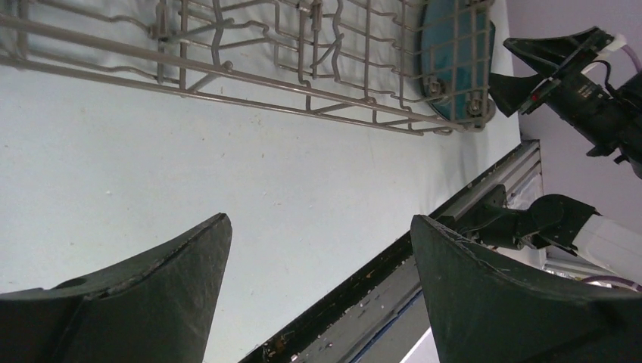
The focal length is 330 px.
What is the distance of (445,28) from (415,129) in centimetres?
14.6

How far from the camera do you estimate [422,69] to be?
0.417 m

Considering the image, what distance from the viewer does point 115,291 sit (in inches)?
2.70

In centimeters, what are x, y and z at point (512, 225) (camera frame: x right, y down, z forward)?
(27.4, 6.3, 46.9)

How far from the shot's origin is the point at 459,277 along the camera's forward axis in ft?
0.316

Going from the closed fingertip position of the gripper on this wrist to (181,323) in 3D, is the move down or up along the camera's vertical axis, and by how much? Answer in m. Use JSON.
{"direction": "down", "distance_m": 0.025}

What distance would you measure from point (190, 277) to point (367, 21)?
33.8 cm

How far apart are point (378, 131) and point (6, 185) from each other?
31.9 cm

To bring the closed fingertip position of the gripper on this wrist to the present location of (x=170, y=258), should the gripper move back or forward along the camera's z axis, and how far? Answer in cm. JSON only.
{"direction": "back", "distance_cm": 5.5}

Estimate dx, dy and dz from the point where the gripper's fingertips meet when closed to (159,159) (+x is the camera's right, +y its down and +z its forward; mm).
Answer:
(-114, -34, 81)

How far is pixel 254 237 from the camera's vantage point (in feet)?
0.925

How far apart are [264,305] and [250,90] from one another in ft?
0.620

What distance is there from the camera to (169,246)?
4.08 inches

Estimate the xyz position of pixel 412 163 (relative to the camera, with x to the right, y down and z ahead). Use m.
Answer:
(0.117, -0.024, 0.426)

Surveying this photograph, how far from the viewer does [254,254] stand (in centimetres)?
28.3

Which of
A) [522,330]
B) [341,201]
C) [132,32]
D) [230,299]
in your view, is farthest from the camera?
[341,201]

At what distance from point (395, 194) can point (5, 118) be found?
1.159ft

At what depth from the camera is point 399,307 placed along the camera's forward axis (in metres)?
0.413

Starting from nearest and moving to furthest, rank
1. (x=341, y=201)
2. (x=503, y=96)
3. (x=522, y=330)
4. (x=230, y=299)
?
(x=522, y=330) → (x=230, y=299) → (x=341, y=201) → (x=503, y=96)

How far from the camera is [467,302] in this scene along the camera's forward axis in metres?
0.091

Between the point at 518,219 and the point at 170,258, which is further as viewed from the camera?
the point at 518,219

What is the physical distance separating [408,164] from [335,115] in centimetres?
13.6

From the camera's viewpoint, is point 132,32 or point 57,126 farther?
point 132,32

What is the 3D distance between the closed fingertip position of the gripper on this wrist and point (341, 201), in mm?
198

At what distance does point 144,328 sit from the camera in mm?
79

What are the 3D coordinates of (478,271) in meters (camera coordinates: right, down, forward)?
(0.040, 0.023, 0.084)

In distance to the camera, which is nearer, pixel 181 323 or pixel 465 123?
pixel 181 323
